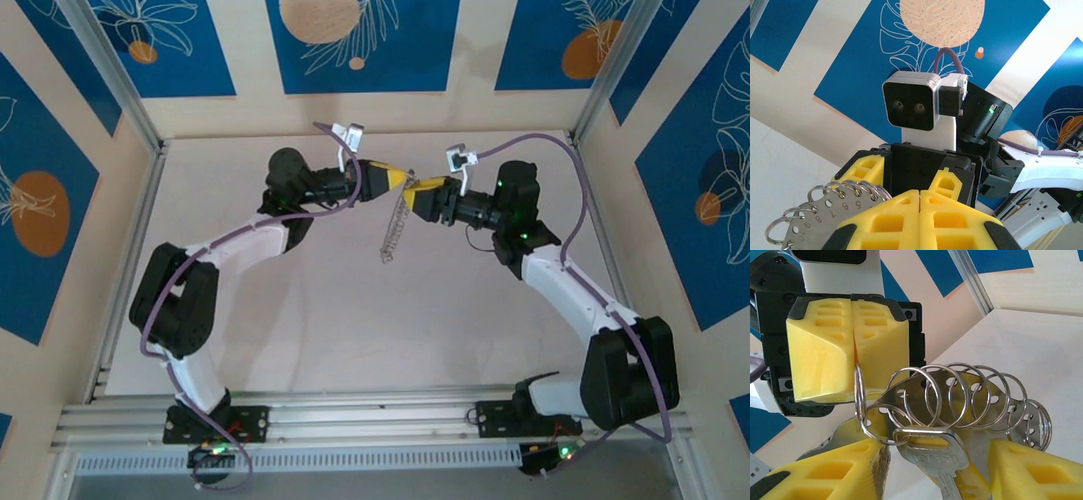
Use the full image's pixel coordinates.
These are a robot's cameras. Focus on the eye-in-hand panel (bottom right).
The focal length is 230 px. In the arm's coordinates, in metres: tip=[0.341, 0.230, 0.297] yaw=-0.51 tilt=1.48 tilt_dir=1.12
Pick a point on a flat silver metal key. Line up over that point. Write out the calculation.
Flat silver metal key: at (935, 460)
Where the gripper would land: (938, 448)
Offset right in the picture ≈ -0.001 m
Offset up in the picture ≈ -0.007 m
Picture right, in the arm's axes = (cos(yaw), sin(yaw)) = (cos(-0.51), sin(-0.51)) = (0.873, -0.488)
Picture up, in the arm's axes = (-sin(yaw), cos(yaw)) = (0.488, 0.873)
Move = offset right · picture right + offset up · picture up = -0.001 · (0.873, -0.488) + (-0.007) · (0.488, 0.873) = (-0.004, -0.006) m
Target = tip + move = (0.341, 0.230) + (-0.004, -0.006) = (0.337, 0.224) m
Distance to move = √((-0.004)² + (-0.006)²) = 0.007 m
Lined up to begin with (within 0.02 m)? 0.007 < 0.02, so yes
